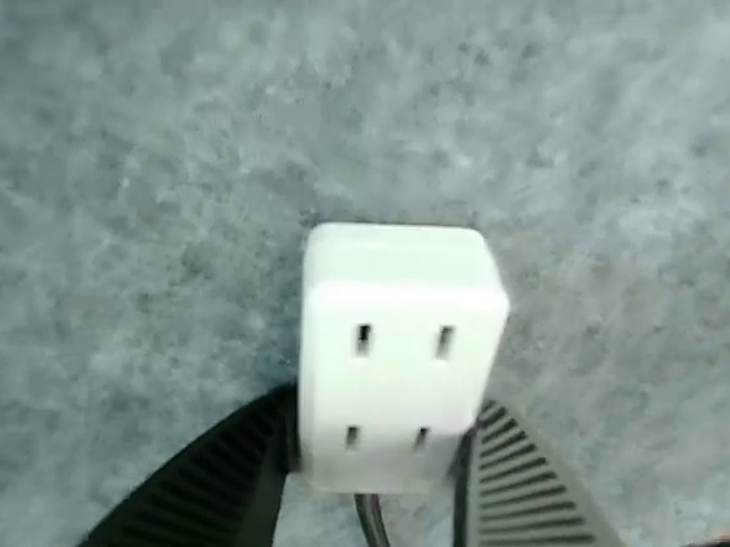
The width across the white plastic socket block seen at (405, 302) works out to 3.2 cm.
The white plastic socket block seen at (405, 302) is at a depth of 9.1 cm.
